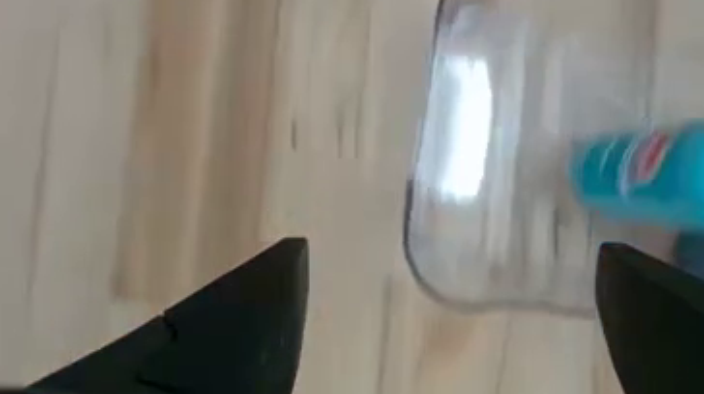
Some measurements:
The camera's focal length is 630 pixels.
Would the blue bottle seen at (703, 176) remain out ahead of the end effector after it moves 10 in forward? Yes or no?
No.
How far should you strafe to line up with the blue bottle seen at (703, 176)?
Roughly 110 mm right.
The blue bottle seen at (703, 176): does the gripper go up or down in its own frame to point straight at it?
Shift down.
